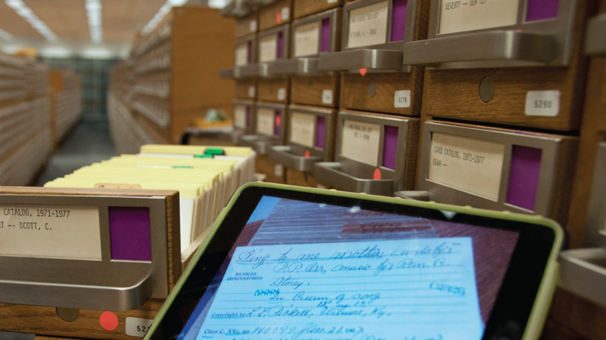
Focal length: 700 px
Prompt: Compute the norm of the vector from the tablet at (364, 322) to the wooden card catalog tray at (70, 258).
Response: 225 mm

Prompt: Tell me the distance from the viewpoint to the purple divider card at (524, 176).
Response: 464 mm

Prompt: Between the tablet and the drawer label card at (40, 230), which is further from where the shot was taken?
Response: The drawer label card

